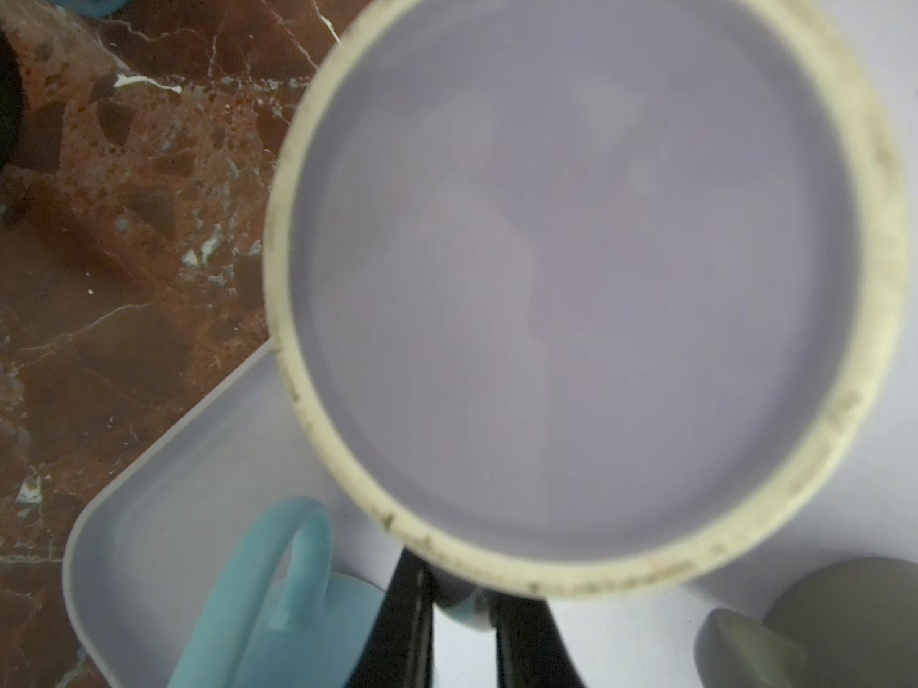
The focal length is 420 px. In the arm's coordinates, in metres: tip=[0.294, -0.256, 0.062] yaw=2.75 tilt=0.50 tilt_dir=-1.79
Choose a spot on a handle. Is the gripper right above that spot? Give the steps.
Handle: at (294, 524)
Where the gripper would land: (478, 473)
Error right in the image ~ -0.050 m
Error up in the image ~ -0.002 m
Image right, in the arm's axes = (cos(yaw), sin(yaw)) = (cos(2.75), sin(2.75)) = (-0.924, 0.382)
Image up, in the arm's axes = (-sin(yaw), cos(yaw)) = (-0.382, -0.924)
Move = error right * image right + error up * image up = -0.050 * (-0.924, 0.382) + (-0.002) * (-0.382, -0.924) = (0.047, -0.017) m
Goal = tip + move = (0.294, -0.256) + (0.047, -0.017) = (0.341, -0.273) m
Distance to move = sqrt(0.047**2 + (-0.017)**2) = 0.050 m
Lined up (within 0.02 m)? 0.050 >= 0.02, so no
